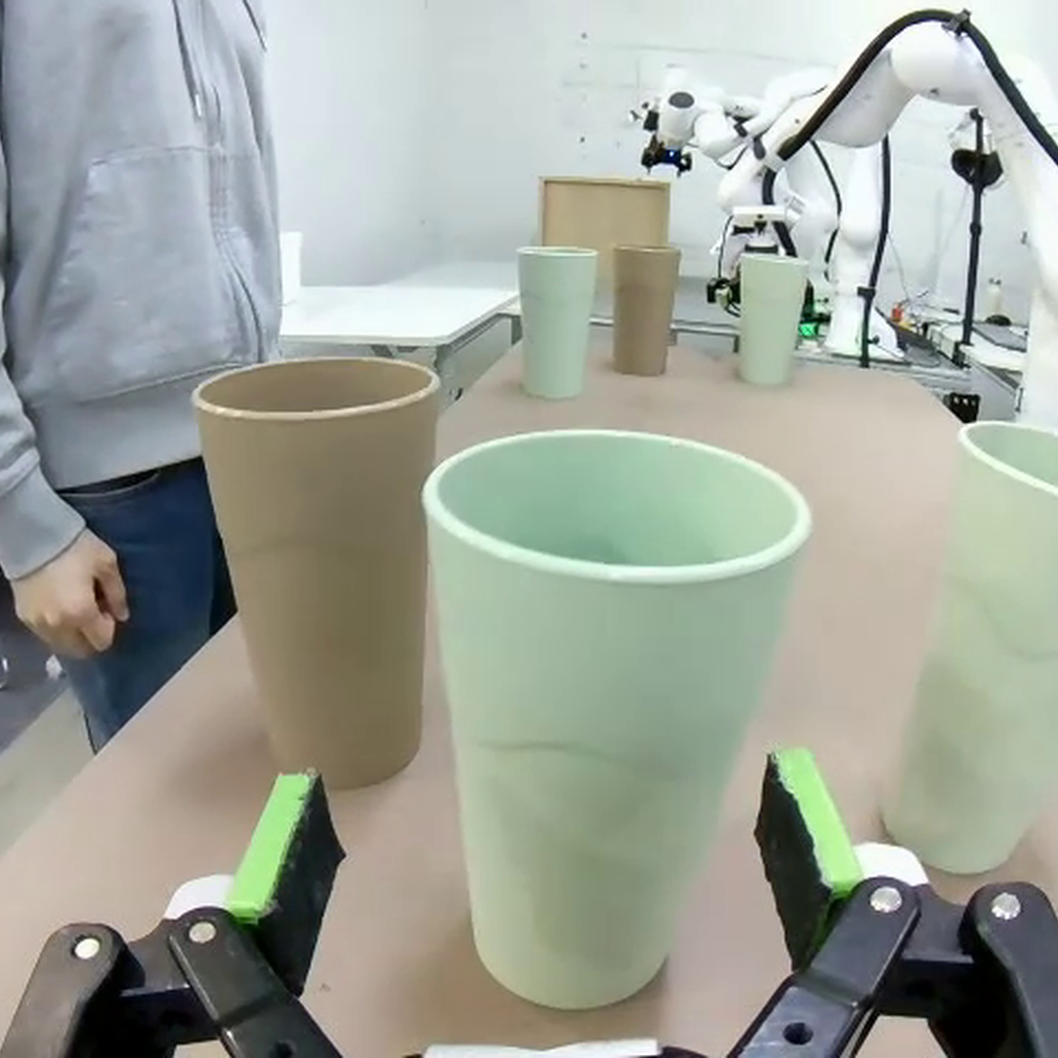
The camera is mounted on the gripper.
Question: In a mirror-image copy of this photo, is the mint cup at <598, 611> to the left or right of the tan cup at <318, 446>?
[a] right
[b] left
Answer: [b] left

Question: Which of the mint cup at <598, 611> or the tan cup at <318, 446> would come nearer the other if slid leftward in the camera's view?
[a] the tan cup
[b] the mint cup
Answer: [b] the mint cup

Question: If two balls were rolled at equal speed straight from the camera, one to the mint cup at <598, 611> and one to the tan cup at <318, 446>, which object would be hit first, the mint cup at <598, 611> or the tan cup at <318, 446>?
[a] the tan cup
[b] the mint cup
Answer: [b] the mint cup

